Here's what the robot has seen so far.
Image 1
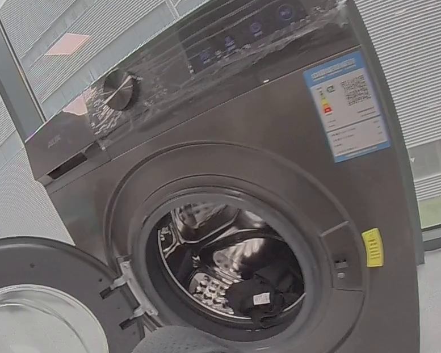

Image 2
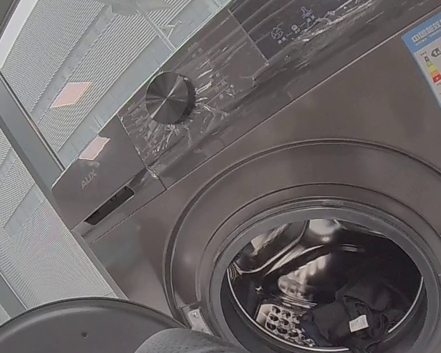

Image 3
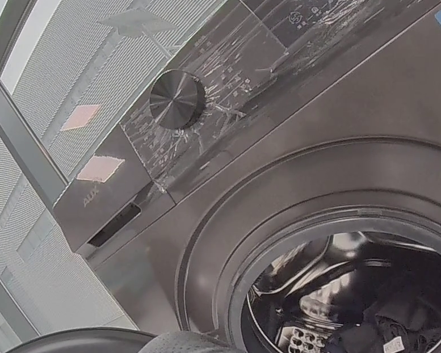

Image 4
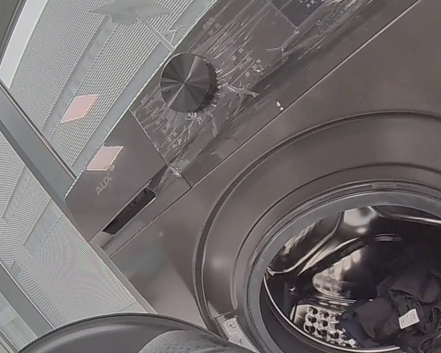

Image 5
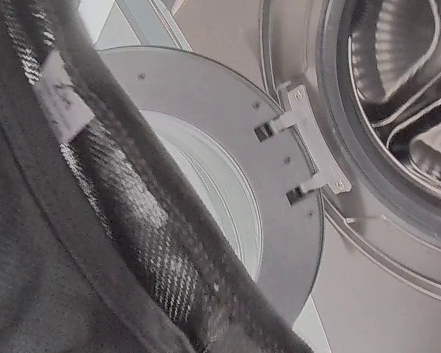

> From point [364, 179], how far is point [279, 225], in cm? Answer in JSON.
{"answer_cm": 11.0}
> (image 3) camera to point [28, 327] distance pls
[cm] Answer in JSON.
{"answer_cm": 196.6}
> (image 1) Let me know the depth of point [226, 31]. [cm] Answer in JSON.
{"answer_cm": 33.8}
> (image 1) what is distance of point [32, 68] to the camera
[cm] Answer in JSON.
{"answer_cm": 141.0}
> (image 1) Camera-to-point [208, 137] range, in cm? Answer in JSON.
{"answer_cm": 39.3}
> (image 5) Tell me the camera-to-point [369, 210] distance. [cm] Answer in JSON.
{"answer_cm": 33.9}
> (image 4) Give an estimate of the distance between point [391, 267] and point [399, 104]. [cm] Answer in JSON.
{"answer_cm": 39.2}
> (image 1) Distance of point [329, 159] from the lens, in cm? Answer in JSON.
{"answer_cm": 35.2}
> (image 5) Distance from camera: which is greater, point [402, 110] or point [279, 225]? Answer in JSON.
{"answer": "point [402, 110]"}
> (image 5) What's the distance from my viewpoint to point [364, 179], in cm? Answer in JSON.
{"answer_cm": 32.7}
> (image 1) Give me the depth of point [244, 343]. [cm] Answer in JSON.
{"answer_cm": 49.1}
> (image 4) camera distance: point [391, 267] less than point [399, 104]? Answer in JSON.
{"answer": false}
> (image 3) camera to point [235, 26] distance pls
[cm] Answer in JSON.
{"answer_cm": 26.5}
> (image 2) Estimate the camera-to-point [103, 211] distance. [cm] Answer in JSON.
{"answer_cm": 42.3}
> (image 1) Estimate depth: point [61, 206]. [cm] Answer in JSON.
{"answer_cm": 53.6}
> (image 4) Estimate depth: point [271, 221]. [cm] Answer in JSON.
{"answer_cm": 33.5}
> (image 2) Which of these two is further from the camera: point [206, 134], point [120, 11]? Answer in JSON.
{"answer": "point [120, 11]"}
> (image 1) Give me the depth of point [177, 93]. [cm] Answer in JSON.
{"answer_cm": 37.7}
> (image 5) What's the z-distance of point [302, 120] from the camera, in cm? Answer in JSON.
{"answer_cm": 35.2}
